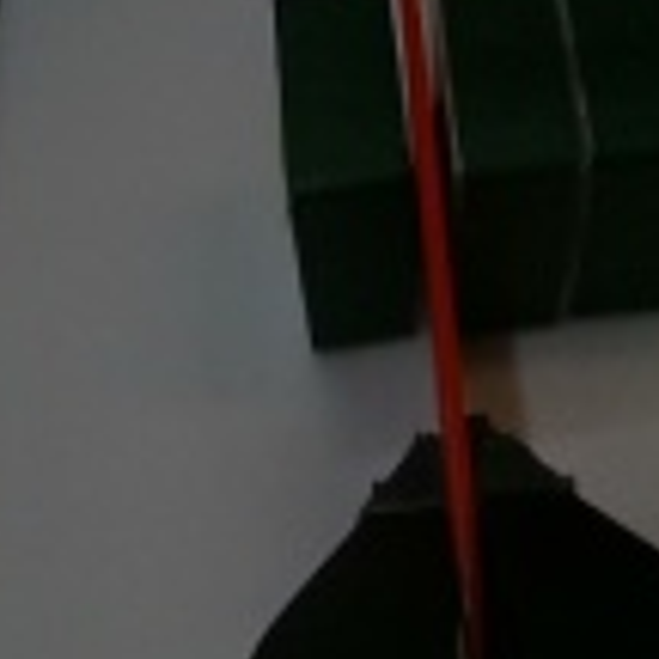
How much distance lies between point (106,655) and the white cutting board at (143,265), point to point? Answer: ~5.7 cm.
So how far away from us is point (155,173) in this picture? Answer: ~19.5 cm.
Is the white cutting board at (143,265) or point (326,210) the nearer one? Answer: Point (326,210).
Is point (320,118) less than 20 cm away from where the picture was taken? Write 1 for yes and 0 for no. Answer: 1
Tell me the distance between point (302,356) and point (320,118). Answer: ~3.7 cm.
